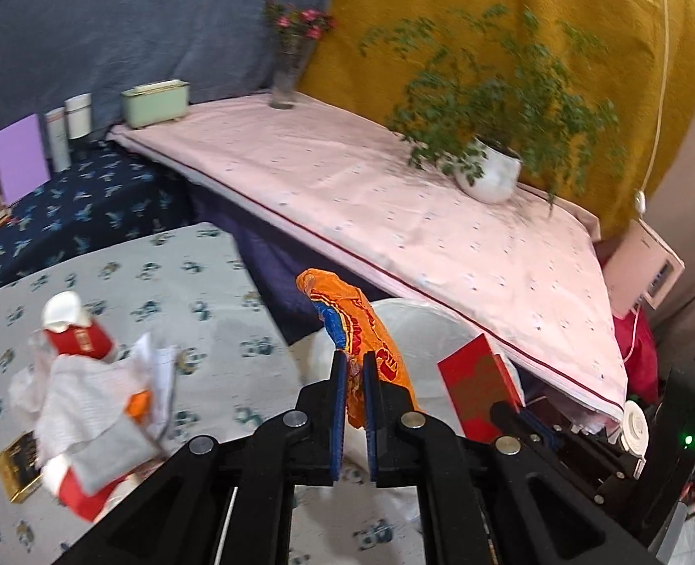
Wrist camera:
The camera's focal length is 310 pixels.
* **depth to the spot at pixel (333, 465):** 6.7 cm
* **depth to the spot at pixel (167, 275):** 36.4 cm
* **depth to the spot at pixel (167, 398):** 24.3 cm
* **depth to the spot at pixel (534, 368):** 35.9 cm
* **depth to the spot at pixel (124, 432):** 17.2 cm
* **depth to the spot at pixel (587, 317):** 44.9 cm
